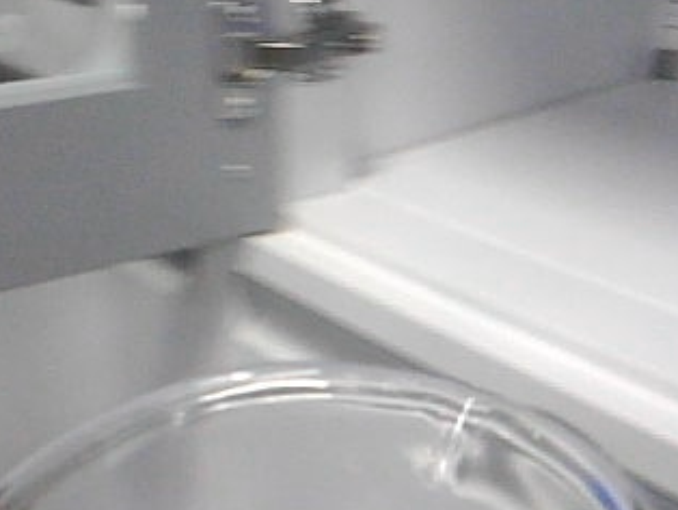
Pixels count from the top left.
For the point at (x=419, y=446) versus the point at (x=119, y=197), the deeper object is the point at (x=119, y=197).
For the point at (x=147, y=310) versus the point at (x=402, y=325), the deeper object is the point at (x=147, y=310).
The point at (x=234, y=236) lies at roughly five hundred ninety-eight millimetres from the camera.
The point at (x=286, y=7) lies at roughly five hundred sixty-six millimetres from the camera.
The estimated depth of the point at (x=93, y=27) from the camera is five hundred thirty millimetres.
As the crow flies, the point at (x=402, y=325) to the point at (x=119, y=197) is one hundred fifty-nine millimetres.
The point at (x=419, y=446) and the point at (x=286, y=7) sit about four hundred seventy-seven millimetres from each other.
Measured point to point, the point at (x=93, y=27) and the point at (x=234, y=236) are one hundred thirty-six millimetres apart.
